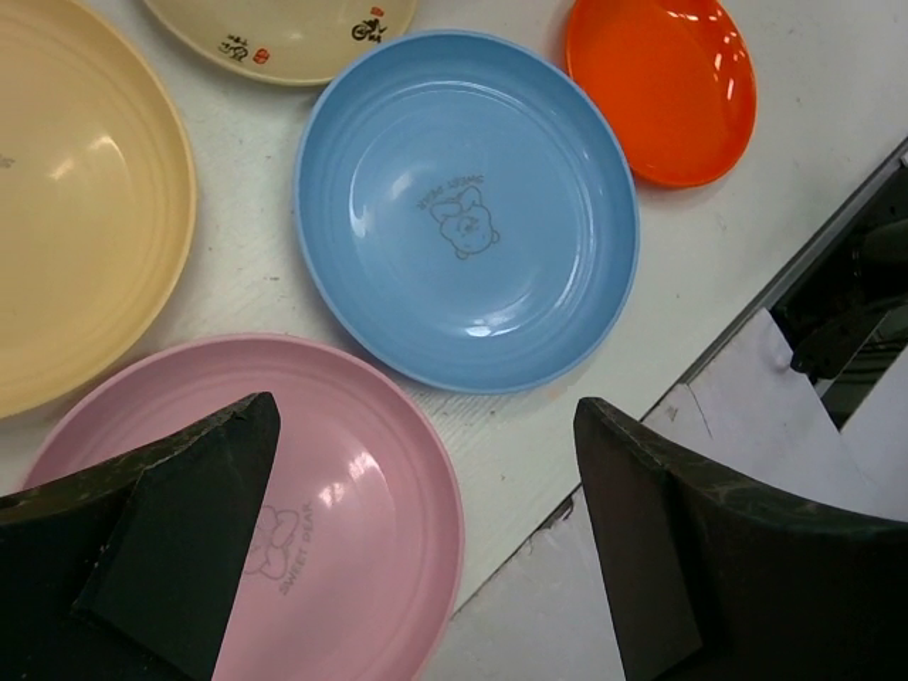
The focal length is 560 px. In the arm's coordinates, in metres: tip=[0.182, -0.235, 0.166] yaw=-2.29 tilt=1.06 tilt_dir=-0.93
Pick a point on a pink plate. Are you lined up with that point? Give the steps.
Pink plate: pixel (348, 588)
Going straight down, the gripper lands at: (333, 414)
Offset right in the picture ≈ 0.010 m
Offset up in the picture ≈ -0.087 m
Picture right, in the arm's axes = (cos(yaw), sin(yaw)) = (cos(-2.29), sin(-2.29)) = (-0.659, -0.752)
Picture up, in the arm's axes = (-sin(yaw), cos(yaw)) = (0.752, -0.659)
Move = offset right · picture right + offset up · picture up = 0.010 · (-0.659, -0.752) + (-0.087) · (0.752, -0.659) = (-0.072, 0.050) m
Target = tip + move = (0.182, -0.235) + (-0.072, 0.050) = (0.110, -0.185) m
Distance to move = √((-0.072)² + 0.050²) = 0.088 m
Lined up (within 0.02 m)? 0.088 ≥ 0.02, so no
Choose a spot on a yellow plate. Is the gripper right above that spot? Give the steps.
Yellow plate: pixel (95, 156)
Going straight down, the gripper lands at: (333, 414)
Offset right in the picture ≈ -0.116 m
Offset up in the picture ≈ 0.119 m
Picture right, in the arm's axes = (cos(yaw), sin(yaw)) = (cos(-2.29), sin(-2.29)) = (-0.659, -0.752)
Picture up, in the arm's axes = (-sin(yaw), cos(yaw)) = (0.752, -0.659)
Move = offset right · picture right + offset up · picture up = -0.116 · (-0.659, -0.752) + 0.119 · (0.752, -0.659) = (0.166, 0.009) m
Target = tip + move = (0.182, -0.235) + (0.166, 0.009) = (0.348, -0.226) m
Distance to move = √(0.166² + 0.009²) = 0.166 m
Lined up (within 0.02 m)? 0.166 ≥ 0.02, so no
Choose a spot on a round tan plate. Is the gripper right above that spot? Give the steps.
Round tan plate: pixel (273, 41)
Going straight down, the gripper lands at: (333, 414)
Offset right in the picture ≈ -0.039 m
Offset up in the picture ≈ 0.195 m
Picture right, in the arm's axes = (cos(yaw), sin(yaw)) = (cos(-2.29), sin(-2.29)) = (-0.659, -0.752)
Picture up, in the arm's axes = (-sin(yaw), cos(yaw)) = (0.752, -0.659)
Move = offset right · picture right + offset up · picture up = -0.039 · (-0.659, -0.752) + 0.195 · (0.752, -0.659) = (0.172, -0.099) m
Target = tip + move = (0.182, -0.235) + (0.172, -0.099) = (0.354, -0.334) m
Distance to move = √(0.172² + (-0.099)²) = 0.198 m
Lined up (within 0.02 m)? 0.198 ≥ 0.02, so no
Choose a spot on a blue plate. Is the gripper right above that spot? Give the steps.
Blue plate: pixel (468, 227)
Going straight down, the gripper lands at: (333, 414)
Offset right in the picture ≈ 0.073 m
Offset up in the picture ≈ 0.108 m
Picture right, in the arm's axes = (cos(yaw), sin(yaw)) = (cos(-2.29), sin(-2.29)) = (-0.659, -0.752)
Picture up, in the arm's axes = (-sin(yaw), cos(yaw)) = (0.752, -0.659)
Move = offset right · picture right + offset up · picture up = 0.073 · (-0.659, -0.752) + 0.108 · (0.752, -0.659) = (0.033, -0.126) m
Target = tip + move = (0.182, -0.235) + (0.033, -0.126) = (0.215, -0.361) m
Distance to move = √(0.033² + (-0.126)²) = 0.130 m
Lined up (within 0.02 m)? 0.130 ≥ 0.02, so no
